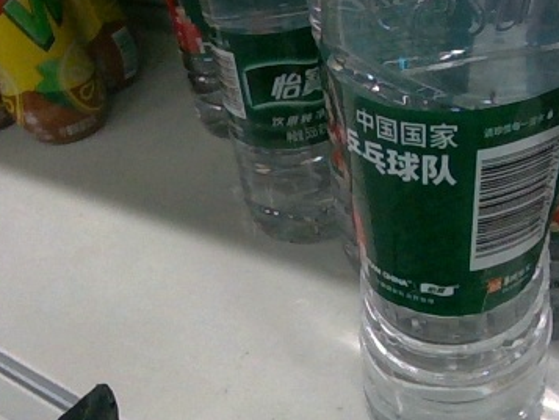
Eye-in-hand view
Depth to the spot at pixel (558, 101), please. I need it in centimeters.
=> 11.8 cm or so.
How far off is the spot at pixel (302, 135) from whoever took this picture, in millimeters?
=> Approximately 281 mm.
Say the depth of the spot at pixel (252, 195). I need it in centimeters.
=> Its depth is about 31.8 cm.
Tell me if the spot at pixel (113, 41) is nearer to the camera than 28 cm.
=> No
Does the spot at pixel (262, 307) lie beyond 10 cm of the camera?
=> Yes
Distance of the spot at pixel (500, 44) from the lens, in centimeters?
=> Maybe 11.3 cm.
